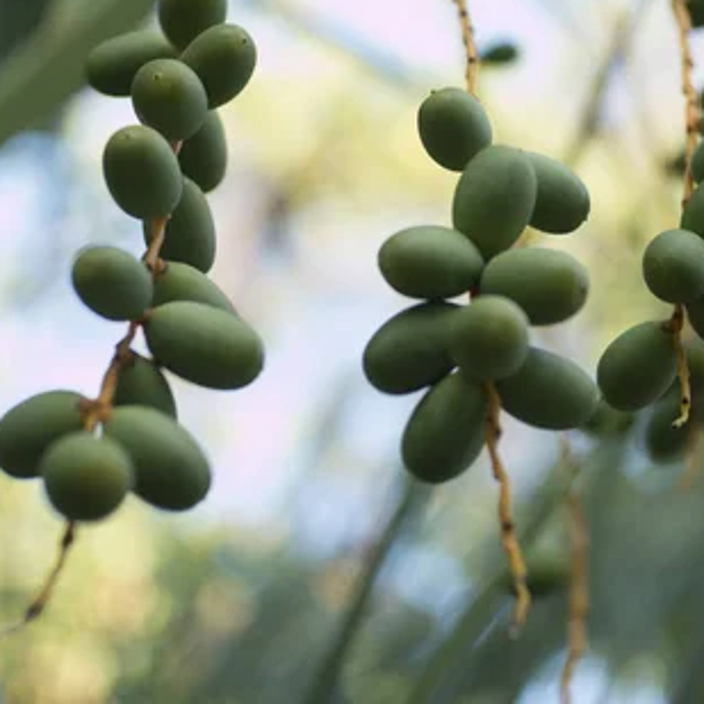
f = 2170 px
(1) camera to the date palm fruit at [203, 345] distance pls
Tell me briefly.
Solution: Maybe 41.5 centimeters.
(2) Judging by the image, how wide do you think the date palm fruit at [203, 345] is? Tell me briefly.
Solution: Something like 1.5 centimeters.
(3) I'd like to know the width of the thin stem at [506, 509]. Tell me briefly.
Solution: 0.3 centimeters wide.
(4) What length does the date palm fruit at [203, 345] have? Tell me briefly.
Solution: I'd say 2.4 centimeters.
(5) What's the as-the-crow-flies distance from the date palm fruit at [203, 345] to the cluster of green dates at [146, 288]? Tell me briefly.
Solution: Straight line: 1.6 centimeters.
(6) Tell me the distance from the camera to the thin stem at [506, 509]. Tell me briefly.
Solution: 44.3 centimeters.
